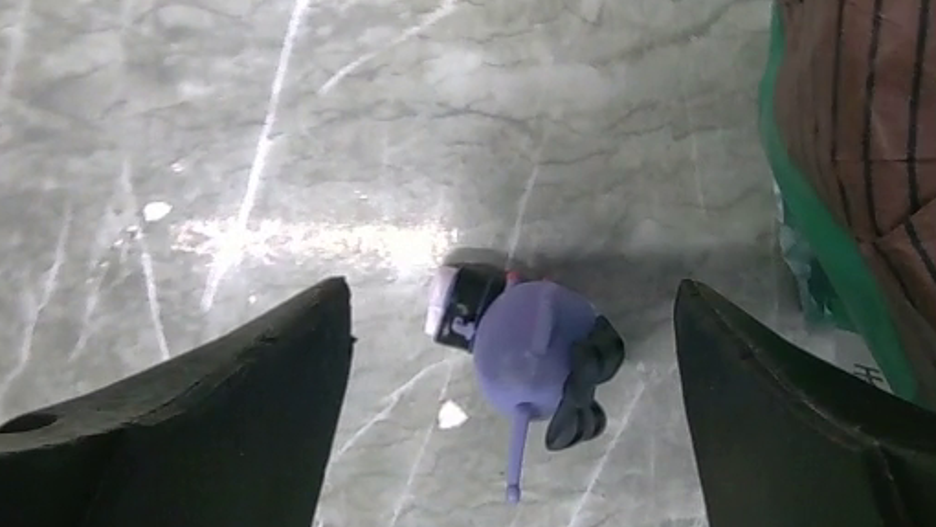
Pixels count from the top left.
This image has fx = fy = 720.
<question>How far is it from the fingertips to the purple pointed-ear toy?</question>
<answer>Around 2 cm.</answer>
